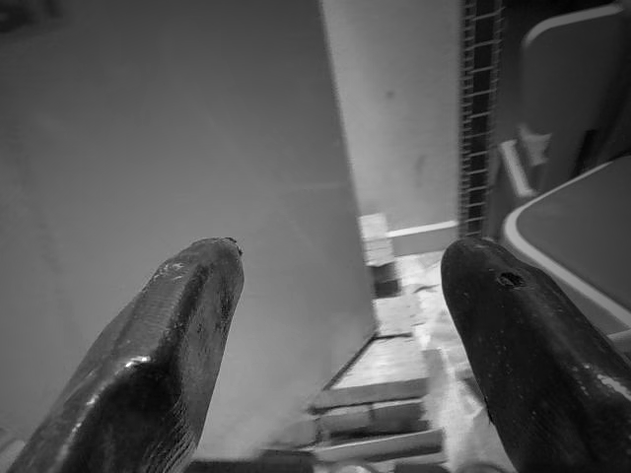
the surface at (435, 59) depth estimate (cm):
88.5
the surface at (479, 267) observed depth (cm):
8.2
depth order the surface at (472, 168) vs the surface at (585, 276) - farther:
surface at (472, 168)
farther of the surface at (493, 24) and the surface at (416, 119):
surface at (416, 119)
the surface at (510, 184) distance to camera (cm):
95.8
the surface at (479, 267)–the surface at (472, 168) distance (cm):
102.5
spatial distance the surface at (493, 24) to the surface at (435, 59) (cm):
13.2
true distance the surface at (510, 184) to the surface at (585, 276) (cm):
50.9
